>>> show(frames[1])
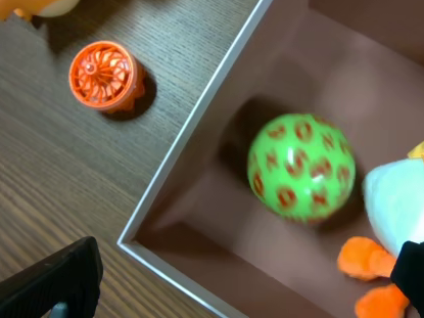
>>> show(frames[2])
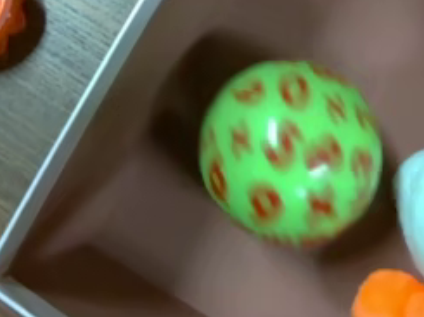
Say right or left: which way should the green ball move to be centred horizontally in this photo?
Left.
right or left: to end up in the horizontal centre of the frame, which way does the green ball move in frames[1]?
Left.
